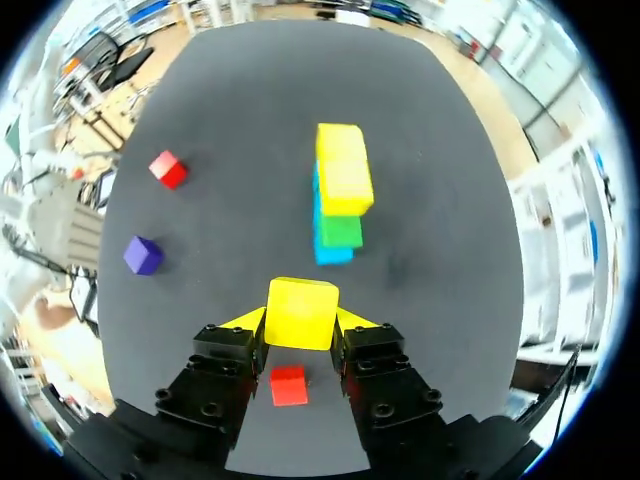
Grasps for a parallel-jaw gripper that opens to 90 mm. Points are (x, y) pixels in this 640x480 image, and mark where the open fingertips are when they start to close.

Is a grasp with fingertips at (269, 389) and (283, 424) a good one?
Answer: No

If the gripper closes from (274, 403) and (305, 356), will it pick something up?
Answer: Yes

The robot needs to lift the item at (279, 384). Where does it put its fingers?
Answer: [[263, 383], [316, 379]]

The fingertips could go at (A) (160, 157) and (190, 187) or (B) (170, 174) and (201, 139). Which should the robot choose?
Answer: A

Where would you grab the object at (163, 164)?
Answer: [[158, 188], [185, 158]]

